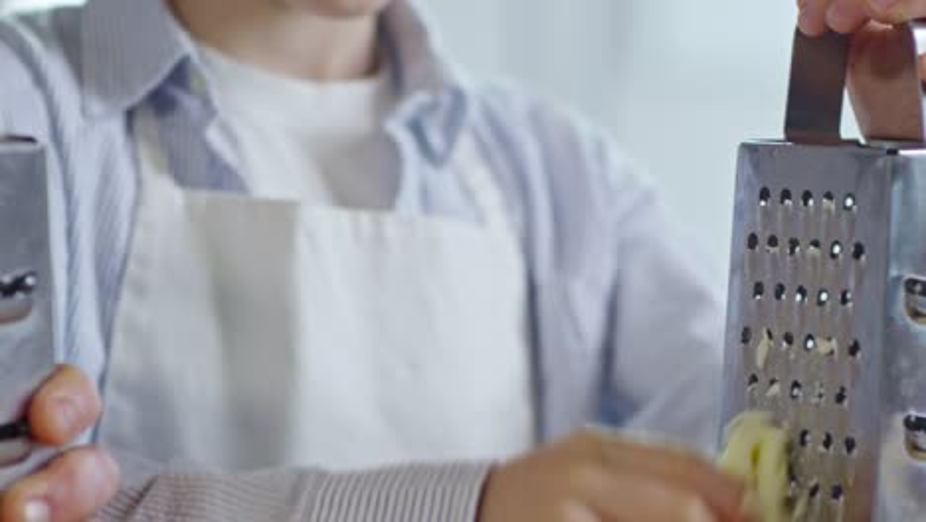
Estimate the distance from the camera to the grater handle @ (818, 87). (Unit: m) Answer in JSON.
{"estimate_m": 1.00}
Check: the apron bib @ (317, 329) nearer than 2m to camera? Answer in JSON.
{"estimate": true}
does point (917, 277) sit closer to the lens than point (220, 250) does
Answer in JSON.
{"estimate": true}
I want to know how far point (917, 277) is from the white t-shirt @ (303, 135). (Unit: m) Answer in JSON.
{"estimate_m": 0.54}
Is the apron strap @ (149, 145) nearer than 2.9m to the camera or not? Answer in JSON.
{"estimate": true}
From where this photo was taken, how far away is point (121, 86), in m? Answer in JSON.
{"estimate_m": 1.29}
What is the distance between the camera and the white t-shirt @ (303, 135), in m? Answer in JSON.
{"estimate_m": 1.38}
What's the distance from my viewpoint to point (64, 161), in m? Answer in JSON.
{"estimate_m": 1.26}
